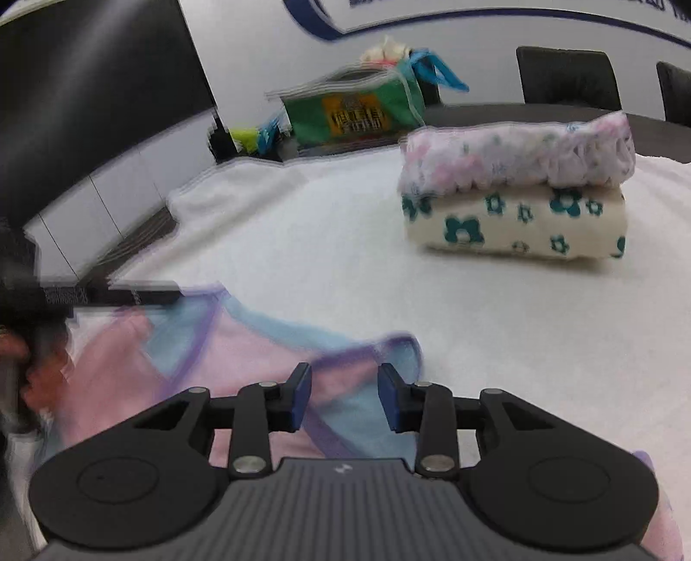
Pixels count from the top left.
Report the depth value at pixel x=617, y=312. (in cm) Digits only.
15.2
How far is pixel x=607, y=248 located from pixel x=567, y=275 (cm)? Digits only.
3.8
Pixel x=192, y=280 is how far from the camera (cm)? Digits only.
32.2
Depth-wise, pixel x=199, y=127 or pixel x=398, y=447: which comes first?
pixel x=398, y=447
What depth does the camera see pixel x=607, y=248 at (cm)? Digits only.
15.9
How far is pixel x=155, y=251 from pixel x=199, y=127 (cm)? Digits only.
218.0
